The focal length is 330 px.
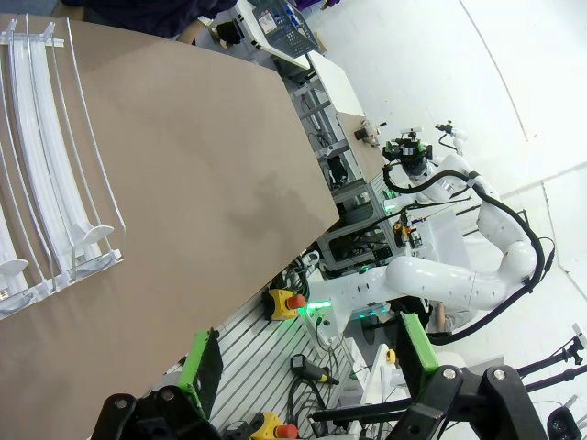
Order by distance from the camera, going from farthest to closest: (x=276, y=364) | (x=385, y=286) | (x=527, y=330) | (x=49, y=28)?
(x=527, y=330)
(x=385, y=286)
(x=276, y=364)
(x=49, y=28)

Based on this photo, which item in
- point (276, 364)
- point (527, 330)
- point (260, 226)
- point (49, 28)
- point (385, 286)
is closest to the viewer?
point (49, 28)

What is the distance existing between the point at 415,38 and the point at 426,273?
3922 mm

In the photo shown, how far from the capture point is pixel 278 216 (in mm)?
824

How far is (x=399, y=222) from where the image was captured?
9.883ft

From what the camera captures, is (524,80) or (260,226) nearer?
(260,226)

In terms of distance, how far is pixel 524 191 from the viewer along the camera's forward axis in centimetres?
350.5

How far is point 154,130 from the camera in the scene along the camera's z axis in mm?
528

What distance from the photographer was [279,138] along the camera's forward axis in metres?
0.969

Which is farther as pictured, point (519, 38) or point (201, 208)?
point (519, 38)

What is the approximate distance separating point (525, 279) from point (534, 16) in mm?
4178

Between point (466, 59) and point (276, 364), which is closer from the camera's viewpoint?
point (276, 364)

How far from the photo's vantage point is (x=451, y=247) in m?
2.739

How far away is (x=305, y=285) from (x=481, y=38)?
4052mm

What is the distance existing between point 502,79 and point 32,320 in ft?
14.894

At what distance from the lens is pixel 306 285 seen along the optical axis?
1057mm

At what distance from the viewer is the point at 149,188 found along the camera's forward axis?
48.6 centimetres

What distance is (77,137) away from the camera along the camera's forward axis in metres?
0.383

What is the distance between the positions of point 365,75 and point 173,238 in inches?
166.34

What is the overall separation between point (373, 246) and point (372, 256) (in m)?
0.098

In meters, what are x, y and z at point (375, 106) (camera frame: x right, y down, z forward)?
(0.993, -1.723, 4.060)

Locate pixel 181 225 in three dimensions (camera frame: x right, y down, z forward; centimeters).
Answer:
(-19.9, -2.1, 52.9)

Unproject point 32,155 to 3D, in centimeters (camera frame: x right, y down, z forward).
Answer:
(-33.7, -10.4, 31.2)
